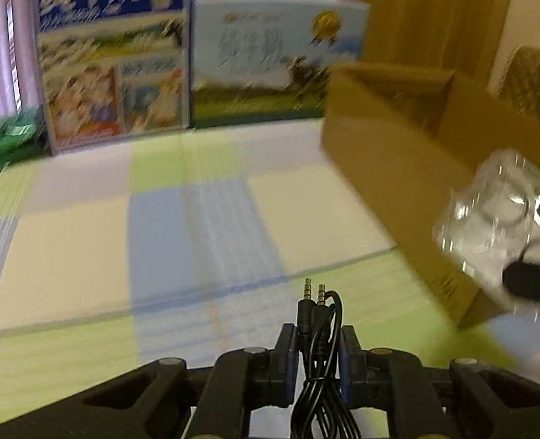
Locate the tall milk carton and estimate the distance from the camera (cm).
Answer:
[112,47], 45.3 cm

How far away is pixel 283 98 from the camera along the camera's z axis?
1.915 ft

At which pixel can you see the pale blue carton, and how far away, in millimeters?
(279, 58), 540 millimeters

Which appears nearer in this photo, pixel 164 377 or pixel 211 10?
pixel 164 377

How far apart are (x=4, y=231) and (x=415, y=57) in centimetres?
83.0

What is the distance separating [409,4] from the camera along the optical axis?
682mm

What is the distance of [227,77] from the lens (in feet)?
1.76

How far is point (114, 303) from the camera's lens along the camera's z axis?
314 mm

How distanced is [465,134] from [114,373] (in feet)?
1.76

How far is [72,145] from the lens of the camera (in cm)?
51.0

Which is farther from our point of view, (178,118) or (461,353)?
(178,118)

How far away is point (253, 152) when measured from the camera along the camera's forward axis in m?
0.53

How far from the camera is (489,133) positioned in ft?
1.53

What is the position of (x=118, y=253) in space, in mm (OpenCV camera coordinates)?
(-150, 31, 362)

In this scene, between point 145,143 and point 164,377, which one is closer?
point 164,377

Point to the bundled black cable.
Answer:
(319, 374)

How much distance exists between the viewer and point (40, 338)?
0.906ft

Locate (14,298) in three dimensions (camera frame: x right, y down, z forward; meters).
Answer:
(-0.245, 0.069, 0.305)

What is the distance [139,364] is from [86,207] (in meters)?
0.22

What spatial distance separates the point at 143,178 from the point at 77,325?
0.723 ft
